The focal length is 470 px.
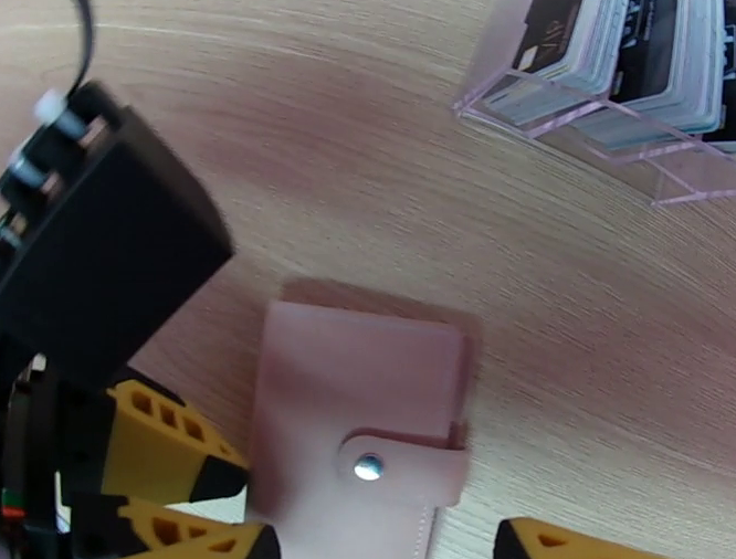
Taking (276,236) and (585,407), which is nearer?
(585,407)

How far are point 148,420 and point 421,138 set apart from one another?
0.146m

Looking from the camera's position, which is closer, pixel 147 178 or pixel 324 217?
pixel 147 178

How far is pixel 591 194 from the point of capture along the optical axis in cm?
16.9

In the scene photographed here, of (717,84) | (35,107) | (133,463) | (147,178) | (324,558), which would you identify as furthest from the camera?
(35,107)

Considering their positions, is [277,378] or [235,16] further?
[235,16]

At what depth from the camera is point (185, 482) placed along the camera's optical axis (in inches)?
5.85

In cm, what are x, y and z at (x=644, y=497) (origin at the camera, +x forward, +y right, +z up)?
(15.2, 11.6, -8.9)

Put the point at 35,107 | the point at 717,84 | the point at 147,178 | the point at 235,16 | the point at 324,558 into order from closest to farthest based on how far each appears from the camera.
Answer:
the point at 147,178
the point at 717,84
the point at 324,558
the point at 235,16
the point at 35,107

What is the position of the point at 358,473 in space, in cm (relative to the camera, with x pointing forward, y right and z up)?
(15.7, -0.4, -6.9)

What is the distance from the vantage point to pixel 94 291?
71 mm

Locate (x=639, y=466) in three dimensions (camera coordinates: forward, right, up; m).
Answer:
(0.154, 0.111, -0.075)

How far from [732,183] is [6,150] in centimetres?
42.1

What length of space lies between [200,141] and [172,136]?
0.017 m

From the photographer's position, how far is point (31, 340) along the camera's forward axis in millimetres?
68

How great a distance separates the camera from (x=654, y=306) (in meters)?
0.160

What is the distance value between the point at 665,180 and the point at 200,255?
0.182 meters

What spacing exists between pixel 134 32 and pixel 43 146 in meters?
0.205

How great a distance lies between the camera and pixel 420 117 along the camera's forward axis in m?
0.183

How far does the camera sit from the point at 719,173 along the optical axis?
0.159m

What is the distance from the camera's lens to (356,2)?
194mm

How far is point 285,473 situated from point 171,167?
124mm

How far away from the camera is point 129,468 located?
0.135 m
